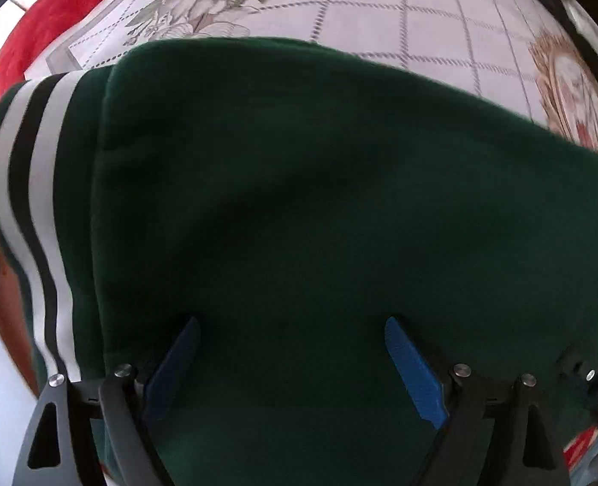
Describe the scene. A dark green piece of fabric with black and white stripes at its left end fills most of the view. Behind it is a pale cloth with a printed pattern, with some red material at the upper left. Dark gripper fingers with blue parts reach in from the bottom.
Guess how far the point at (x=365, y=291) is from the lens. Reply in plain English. The z-distance from the camera to the point at (x=365, y=291) is 10.9 cm.
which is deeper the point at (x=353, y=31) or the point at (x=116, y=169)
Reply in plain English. From the camera's viewpoint, the farther of the point at (x=353, y=31) and the point at (x=116, y=169) is the point at (x=353, y=31).
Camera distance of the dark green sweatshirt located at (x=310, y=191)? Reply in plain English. From the viewpoint of this photo, the dark green sweatshirt located at (x=310, y=191) is 10.2 cm away.
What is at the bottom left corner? A dark gripper finger
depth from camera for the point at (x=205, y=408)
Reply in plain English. The depth at the point at (x=205, y=408) is 10.4 cm.
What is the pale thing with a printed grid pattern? A patterned cloth
